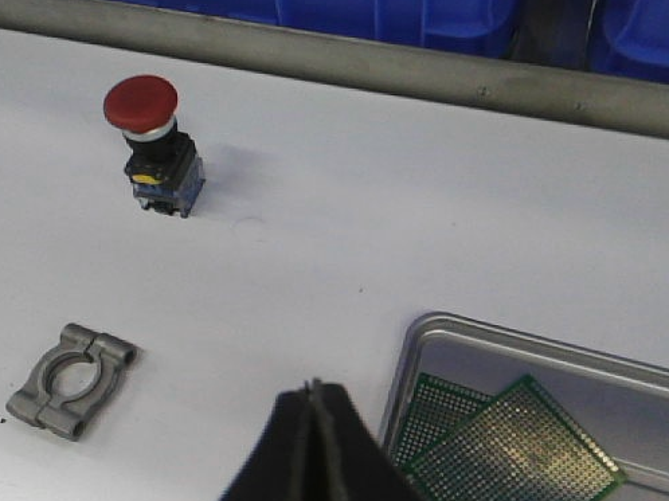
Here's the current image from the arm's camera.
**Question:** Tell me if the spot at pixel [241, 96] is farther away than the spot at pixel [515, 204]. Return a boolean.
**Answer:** True

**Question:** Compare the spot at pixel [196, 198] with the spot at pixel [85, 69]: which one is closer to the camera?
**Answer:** spot at pixel [196, 198]

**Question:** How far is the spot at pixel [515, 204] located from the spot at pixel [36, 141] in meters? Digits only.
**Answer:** 0.305

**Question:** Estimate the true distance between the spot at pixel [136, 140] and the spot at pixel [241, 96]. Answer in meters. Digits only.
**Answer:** 0.123

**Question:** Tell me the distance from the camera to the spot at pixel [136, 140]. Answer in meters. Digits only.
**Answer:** 0.342

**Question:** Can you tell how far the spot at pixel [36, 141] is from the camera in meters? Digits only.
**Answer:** 0.428

